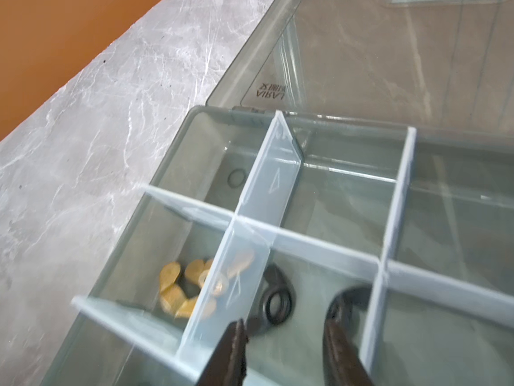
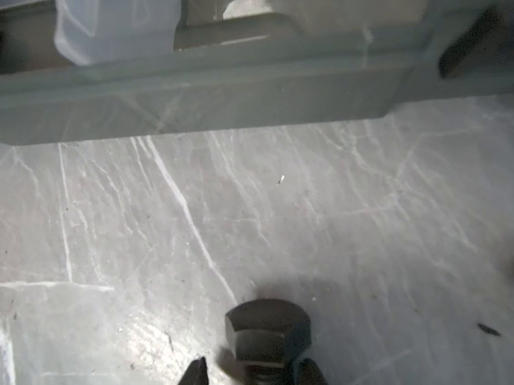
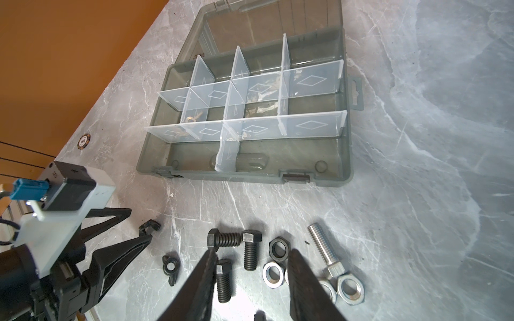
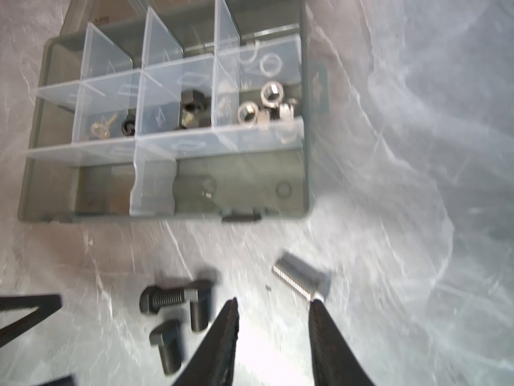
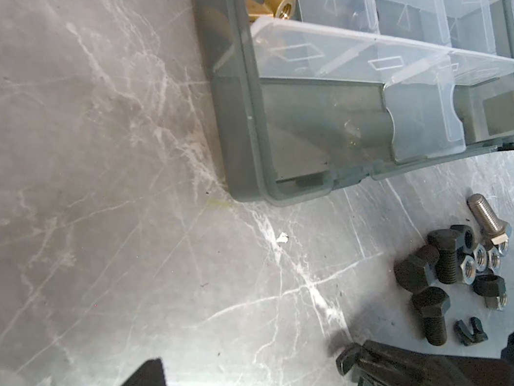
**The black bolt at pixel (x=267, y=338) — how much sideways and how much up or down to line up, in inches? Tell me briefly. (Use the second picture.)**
Jog 0.2 inches to the right and 0.7 inches up.

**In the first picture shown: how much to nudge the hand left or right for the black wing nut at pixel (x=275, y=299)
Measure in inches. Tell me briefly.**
Best guess: 0.1 inches to the left.

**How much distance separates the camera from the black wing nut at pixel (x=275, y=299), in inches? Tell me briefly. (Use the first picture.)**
The depth is 6.8 inches.

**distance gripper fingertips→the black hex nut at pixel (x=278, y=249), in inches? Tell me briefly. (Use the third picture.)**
Estimated at 5.5 inches.

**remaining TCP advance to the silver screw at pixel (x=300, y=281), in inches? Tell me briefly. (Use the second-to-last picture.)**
2.7 inches forward.

